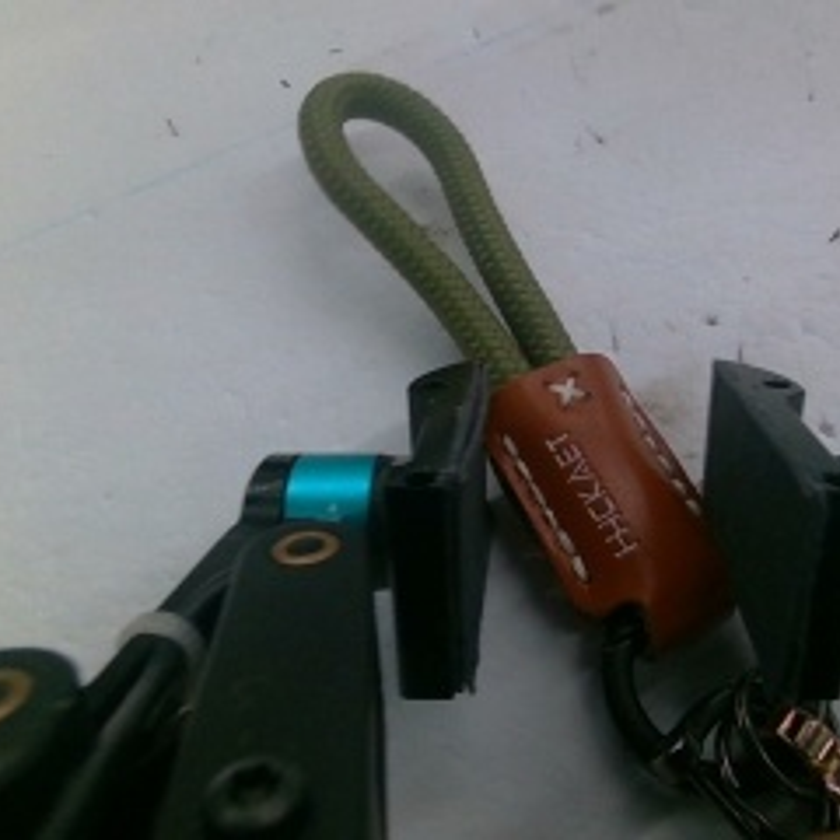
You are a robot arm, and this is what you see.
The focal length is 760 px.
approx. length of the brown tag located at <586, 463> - 3.6 cm.
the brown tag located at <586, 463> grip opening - 1.9 cm.
